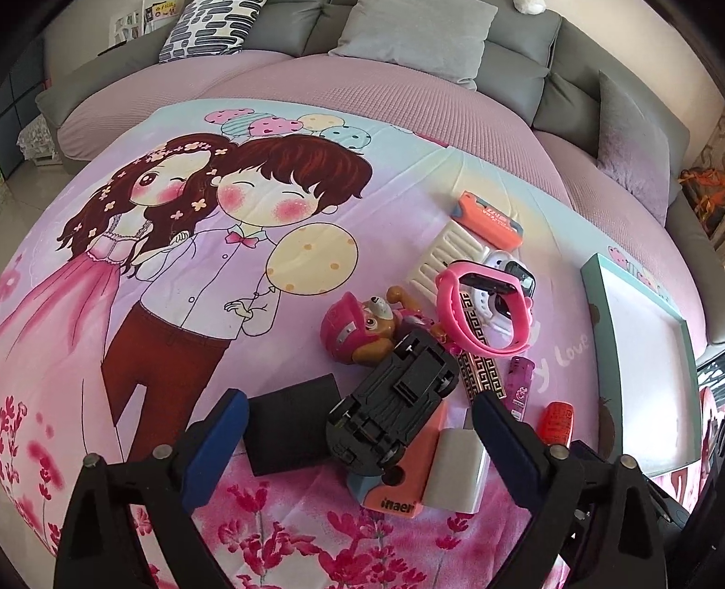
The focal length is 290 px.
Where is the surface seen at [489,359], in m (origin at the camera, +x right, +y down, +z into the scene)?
(0.080, 0.040, 0.164)

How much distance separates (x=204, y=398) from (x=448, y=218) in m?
0.235

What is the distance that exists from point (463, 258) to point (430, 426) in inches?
3.85

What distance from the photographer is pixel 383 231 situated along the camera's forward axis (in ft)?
0.714

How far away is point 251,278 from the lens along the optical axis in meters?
0.179

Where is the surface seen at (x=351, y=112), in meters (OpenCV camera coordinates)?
(-0.015, -0.272, 0.362)

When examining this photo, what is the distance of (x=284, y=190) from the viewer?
0.728 feet

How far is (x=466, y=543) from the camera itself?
0.359ft

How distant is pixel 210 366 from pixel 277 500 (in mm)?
83

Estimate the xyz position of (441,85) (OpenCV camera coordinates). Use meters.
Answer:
(0.184, -0.490, 0.515)

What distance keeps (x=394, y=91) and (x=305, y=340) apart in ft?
1.618

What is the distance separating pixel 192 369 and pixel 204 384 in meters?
0.012

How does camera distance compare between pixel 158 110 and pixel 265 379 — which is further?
pixel 158 110

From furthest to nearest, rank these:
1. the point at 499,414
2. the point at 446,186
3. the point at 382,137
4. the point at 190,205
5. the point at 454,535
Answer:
the point at 382,137 → the point at 446,186 → the point at 190,205 → the point at 454,535 → the point at 499,414

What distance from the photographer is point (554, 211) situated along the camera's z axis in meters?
0.304

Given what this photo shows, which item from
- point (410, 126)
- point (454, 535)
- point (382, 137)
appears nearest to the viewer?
point (454, 535)

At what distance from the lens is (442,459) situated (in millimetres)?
116

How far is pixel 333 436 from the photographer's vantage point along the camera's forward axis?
0.101 m

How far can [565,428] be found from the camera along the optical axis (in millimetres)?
139

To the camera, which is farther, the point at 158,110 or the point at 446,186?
the point at 158,110

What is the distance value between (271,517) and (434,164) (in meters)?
0.342

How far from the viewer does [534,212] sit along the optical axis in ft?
0.934

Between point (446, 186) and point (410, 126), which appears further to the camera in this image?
point (410, 126)
